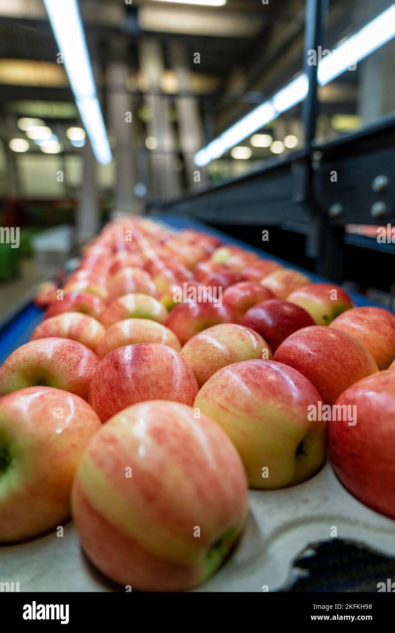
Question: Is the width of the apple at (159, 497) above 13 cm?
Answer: No.

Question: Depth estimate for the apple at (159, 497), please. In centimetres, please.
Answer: 19.8

